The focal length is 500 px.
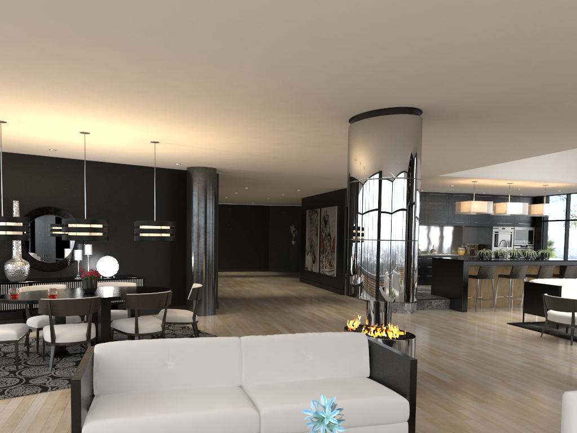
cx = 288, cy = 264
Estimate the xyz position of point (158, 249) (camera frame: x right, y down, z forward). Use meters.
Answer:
(-2.44, -0.27, 9.29)

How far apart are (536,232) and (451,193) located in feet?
9.74

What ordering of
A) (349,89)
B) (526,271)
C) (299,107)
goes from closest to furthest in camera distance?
(349,89) < (299,107) < (526,271)

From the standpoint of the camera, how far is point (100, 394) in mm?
3190

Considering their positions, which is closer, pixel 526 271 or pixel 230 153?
pixel 230 153

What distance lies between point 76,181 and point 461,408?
695 centimetres

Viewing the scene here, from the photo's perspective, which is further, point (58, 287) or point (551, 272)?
point (551, 272)

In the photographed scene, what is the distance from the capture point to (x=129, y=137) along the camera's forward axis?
20.8 feet

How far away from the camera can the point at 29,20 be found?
9.41 feet

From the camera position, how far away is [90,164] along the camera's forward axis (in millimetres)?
8457

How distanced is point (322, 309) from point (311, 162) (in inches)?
132

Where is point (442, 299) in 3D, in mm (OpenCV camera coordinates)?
(3248, 750, 10524)

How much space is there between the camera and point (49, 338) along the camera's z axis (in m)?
5.41

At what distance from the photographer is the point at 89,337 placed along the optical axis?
18.2 feet

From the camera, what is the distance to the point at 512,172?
10.3 meters

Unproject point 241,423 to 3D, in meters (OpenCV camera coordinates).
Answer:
(-0.27, 0.91, 2.84)

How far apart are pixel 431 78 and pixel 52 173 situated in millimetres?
6543

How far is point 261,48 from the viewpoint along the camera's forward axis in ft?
10.7

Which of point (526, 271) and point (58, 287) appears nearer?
point (58, 287)

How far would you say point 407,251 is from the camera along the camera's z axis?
4.74m

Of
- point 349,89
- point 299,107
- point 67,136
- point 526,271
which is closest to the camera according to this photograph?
point 349,89

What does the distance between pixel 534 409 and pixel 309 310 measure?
19.5ft

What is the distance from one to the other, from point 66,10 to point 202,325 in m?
6.03
